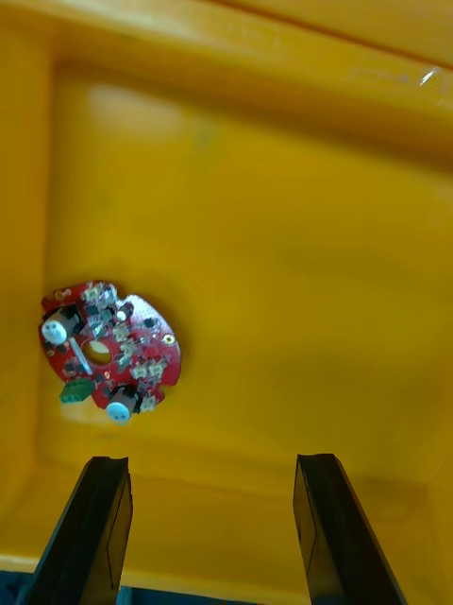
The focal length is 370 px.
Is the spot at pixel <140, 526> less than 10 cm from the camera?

no

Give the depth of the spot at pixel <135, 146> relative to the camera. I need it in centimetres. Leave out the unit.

19.2

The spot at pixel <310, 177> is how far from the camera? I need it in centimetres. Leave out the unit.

19.7

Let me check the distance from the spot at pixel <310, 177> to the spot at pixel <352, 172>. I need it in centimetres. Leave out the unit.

2.3

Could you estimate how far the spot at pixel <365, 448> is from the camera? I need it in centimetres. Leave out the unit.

27.2

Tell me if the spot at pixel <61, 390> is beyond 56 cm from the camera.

no

